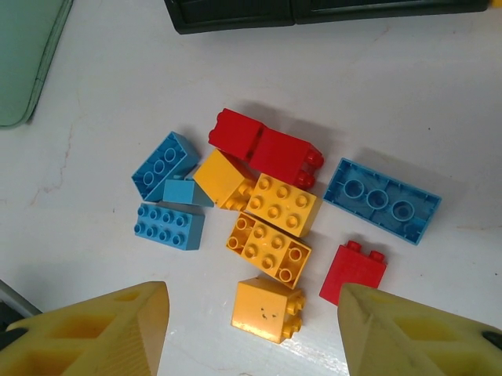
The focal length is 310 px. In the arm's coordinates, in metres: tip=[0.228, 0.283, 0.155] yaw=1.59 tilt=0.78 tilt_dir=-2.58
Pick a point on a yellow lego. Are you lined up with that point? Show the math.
Yellow lego: pixel (267, 309)
Going straight down, the gripper lands at: (339, 269)
Error right in the image ≈ -0.046 m
Error up in the image ≈ -0.027 m
Image right, in the arm's axes = (cos(yaw), sin(yaw)) = (cos(1.59), sin(1.59)) = (-0.019, 1.000)
Image up, in the arm's axes = (-sin(yaw), cos(yaw)) = (-1.000, -0.019)
Move = error right · image right + error up · image up = -0.046 · (-0.019, 1.000) + (-0.027) · (-1.000, -0.019) = (0.028, -0.045) m
New position = tip + move = (0.228, 0.283) + (0.028, -0.045) = (0.256, 0.238) m
Length of the move = √(0.028² + (-0.045)²) = 0.053 m
Lined up (within 0.02 m)? 0.053 ≥ 0.02, so no
